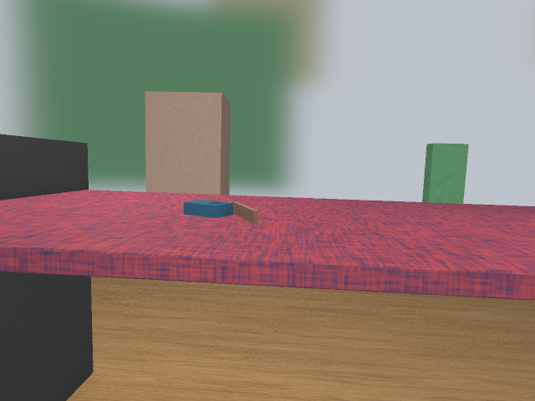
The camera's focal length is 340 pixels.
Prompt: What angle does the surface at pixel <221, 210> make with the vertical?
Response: 0 degrees

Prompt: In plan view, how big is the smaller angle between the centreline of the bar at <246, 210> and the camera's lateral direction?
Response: 69 degrees

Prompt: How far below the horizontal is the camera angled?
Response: 6 degrees

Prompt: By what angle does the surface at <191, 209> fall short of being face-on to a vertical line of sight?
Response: 90 degrees

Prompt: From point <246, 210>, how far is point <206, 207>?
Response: 8 centimetres

